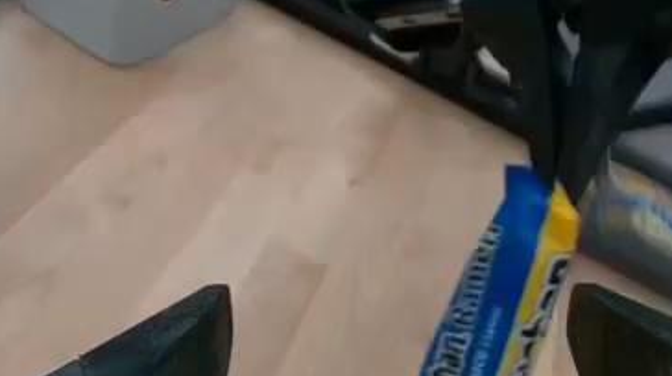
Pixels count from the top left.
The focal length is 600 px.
Please find the distance between the packet at 493,362 and the gripper's fingertips.
(A) 5.5 cm (B) 10.7 cm

(B)

